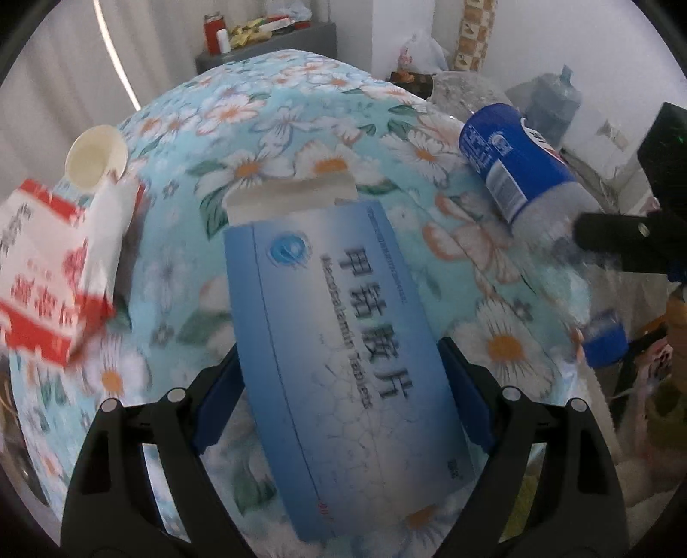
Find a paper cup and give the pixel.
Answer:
[97,157]

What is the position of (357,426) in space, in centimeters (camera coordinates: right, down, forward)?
(0.4, 4.9, 7.4)

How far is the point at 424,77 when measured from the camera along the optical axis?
96.7 centimetres

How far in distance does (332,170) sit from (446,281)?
102mm

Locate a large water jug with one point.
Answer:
(554, 103)

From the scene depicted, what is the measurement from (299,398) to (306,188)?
12.4 cm

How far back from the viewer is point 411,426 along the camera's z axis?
7.5 centimetres

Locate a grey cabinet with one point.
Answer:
(266,47)

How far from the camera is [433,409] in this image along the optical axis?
78 mm

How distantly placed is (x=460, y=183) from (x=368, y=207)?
101 mm

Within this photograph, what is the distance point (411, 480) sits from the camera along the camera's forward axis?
0.211ft

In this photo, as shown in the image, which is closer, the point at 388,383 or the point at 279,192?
the point at 388,383

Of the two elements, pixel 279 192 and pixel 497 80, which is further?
pixel 497 80

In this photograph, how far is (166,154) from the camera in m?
0.20

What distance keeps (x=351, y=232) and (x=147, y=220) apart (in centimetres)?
16.2

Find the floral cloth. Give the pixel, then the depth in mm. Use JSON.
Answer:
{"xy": [266, 129], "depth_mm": 197}

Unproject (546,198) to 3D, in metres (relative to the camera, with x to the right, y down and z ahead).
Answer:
(0.108, -0.040, 0.107)

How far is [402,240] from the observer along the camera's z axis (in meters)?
0.14

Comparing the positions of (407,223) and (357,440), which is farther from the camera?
(407,223)

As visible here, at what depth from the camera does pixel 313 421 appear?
0.07 metres

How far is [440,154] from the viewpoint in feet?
0.62
